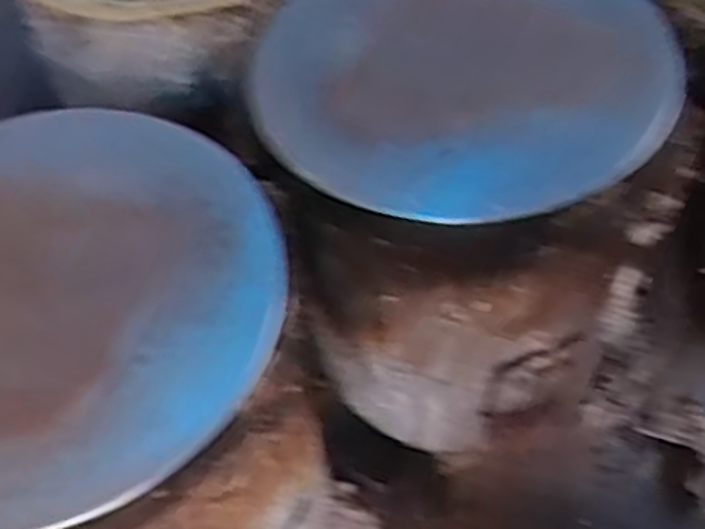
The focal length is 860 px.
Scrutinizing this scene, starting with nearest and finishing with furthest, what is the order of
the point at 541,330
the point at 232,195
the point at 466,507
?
the point at 232,195, the point at 541,330, the point at 466,507

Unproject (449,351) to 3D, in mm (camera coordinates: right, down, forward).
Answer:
(98, 88, 876)

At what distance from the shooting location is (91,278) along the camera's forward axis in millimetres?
679

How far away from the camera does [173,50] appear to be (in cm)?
89.9

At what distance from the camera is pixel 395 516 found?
4.601 feet

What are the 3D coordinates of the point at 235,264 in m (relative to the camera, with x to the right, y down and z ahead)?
(-0.091, 0.000, 0.673)

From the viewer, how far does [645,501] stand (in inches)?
54.50

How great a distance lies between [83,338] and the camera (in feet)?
2.10

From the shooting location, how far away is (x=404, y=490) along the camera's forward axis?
1.39 meters

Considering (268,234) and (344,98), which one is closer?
(268,234)

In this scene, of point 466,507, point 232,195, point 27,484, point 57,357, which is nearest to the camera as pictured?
point 27,484

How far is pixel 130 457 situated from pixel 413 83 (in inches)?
16.11

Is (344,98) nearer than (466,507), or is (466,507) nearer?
(344,98)

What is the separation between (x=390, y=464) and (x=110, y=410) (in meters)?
0.82

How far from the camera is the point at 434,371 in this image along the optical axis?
0.92 m

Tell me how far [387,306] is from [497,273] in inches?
4.72

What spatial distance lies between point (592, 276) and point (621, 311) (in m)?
0.68

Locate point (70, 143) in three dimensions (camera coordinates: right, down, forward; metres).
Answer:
(-0.246, -0.105, 0.745)

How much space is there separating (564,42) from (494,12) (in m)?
0.07

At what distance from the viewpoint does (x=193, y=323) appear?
64.9cm

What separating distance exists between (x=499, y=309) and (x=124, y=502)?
1.276 ft

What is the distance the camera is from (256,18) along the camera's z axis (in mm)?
913

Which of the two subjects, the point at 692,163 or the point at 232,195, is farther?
the point at 692,163
